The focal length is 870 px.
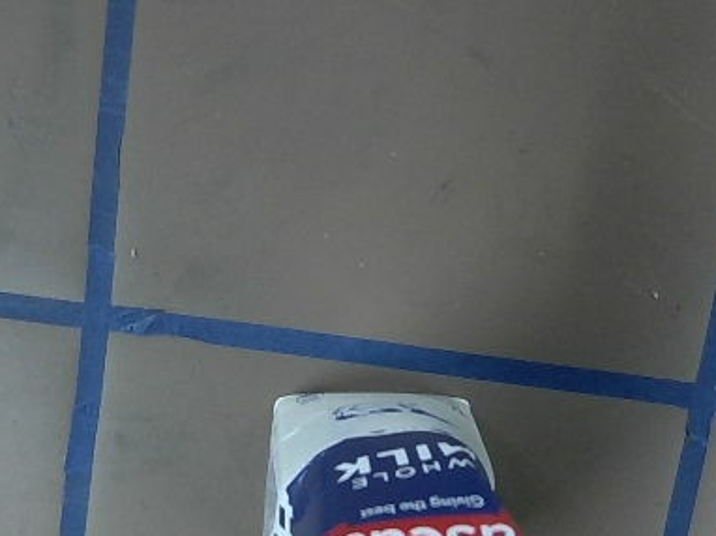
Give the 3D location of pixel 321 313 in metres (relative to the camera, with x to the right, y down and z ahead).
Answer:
(-0.014, 0.018, 0.330)

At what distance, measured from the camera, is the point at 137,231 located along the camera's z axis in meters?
0.324

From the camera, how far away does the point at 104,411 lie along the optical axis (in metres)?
0.331

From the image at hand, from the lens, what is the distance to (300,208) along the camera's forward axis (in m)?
0.326

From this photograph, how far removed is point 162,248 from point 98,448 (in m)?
0.083

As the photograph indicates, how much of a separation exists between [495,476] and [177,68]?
0.197m

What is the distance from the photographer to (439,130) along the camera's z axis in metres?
0.325

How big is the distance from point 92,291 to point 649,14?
0.229m

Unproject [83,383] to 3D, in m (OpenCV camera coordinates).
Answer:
(-0.106, 0.044, 0.330)

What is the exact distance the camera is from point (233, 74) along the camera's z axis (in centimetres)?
32.0

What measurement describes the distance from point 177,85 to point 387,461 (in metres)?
0.177

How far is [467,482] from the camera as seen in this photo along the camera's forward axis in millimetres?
189

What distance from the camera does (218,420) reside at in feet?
1.094

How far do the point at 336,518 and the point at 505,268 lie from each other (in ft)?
0.549

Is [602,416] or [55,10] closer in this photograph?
[55,10]

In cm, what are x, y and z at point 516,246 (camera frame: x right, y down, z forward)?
(6.0, -0.8, 33.0)

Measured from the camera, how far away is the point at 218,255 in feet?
1.071

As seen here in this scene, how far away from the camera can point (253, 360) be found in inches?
13.04
